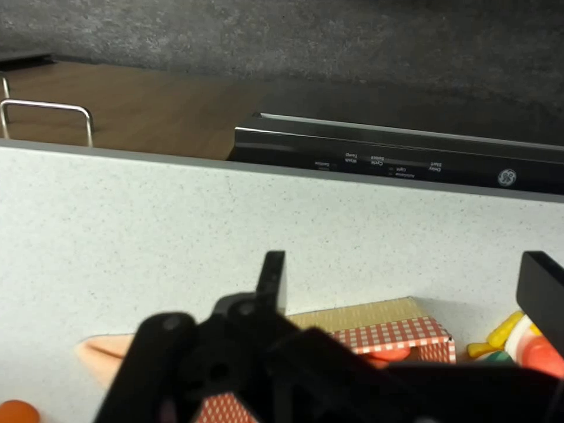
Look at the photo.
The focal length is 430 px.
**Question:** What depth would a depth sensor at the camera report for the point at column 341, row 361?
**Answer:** Around 9 centimeters.

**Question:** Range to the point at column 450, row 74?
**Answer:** Around 127 centimeters.

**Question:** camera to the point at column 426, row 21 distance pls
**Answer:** Around 122 centimeters.

